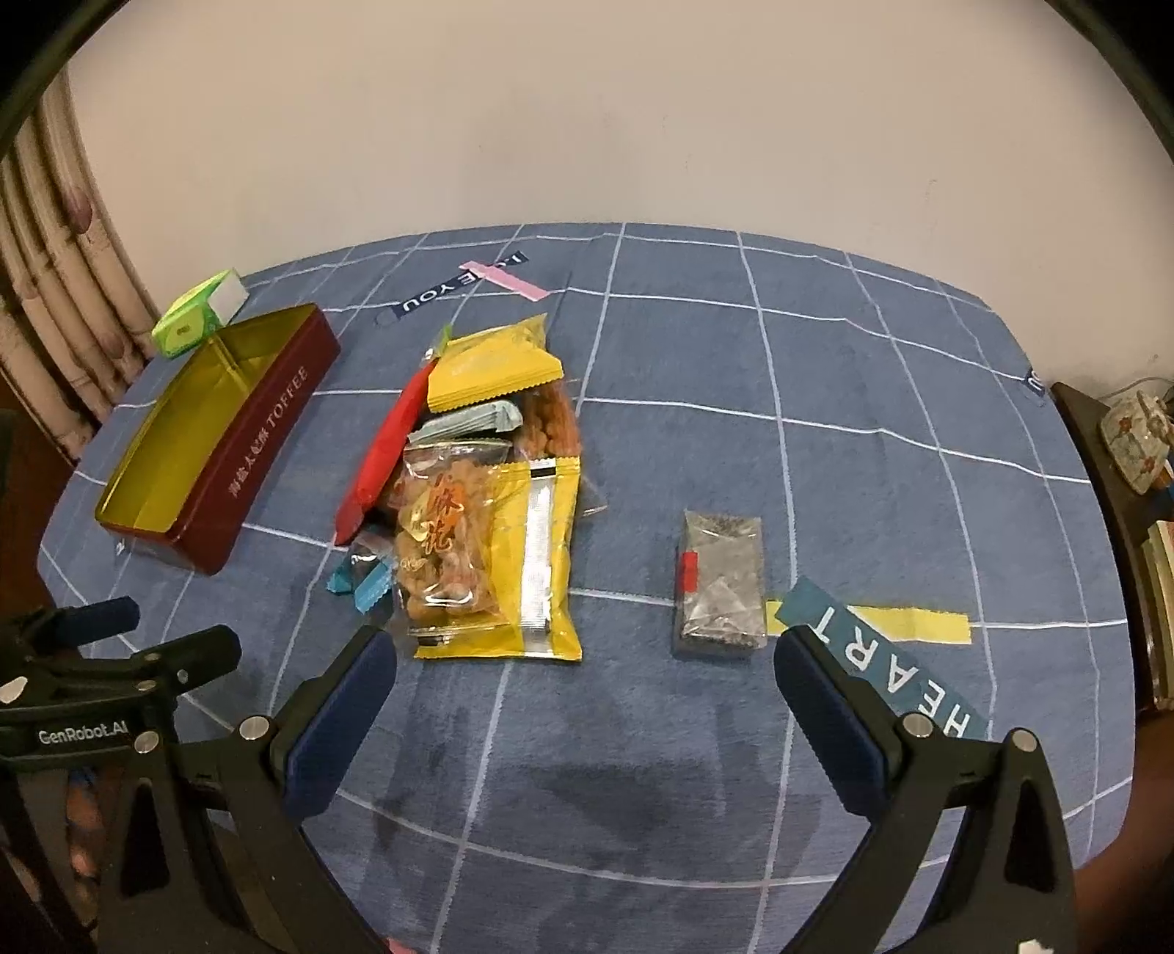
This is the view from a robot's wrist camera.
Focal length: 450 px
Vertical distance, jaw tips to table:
2.6 inches
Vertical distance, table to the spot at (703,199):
1.4 inches
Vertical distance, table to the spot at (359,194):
3.0 inches
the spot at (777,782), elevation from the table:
0.0 inches
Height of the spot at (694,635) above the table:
0.9 inches
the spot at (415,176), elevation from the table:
3.2 inches
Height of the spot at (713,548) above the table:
1.0 inches
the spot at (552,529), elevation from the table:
0.8 inches
